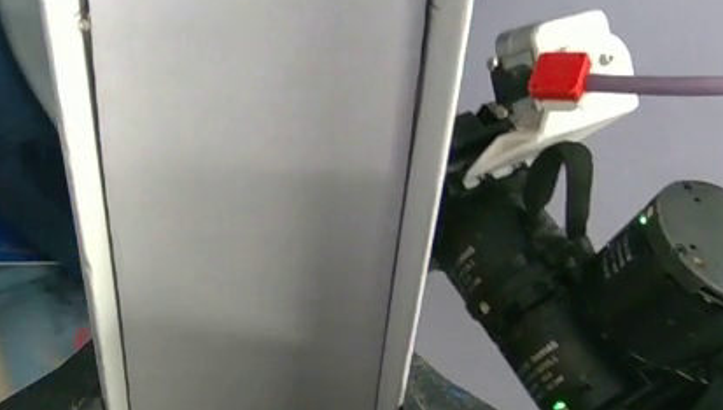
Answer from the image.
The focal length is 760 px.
Find the real distance, not the image one, between the spot at pixel (203,298) and the spot at pixel (524,67). My estimate is 23.7 centimetres.
Is the spot at pixel (294,311) in front of the spot at pixel (466,144), as seen from the camera? Yes or no? yes
What is the Euclidean distance between the spot at pixel (333,265) and the spot at pixel (433,386)? Close to 2.4 centimetres.
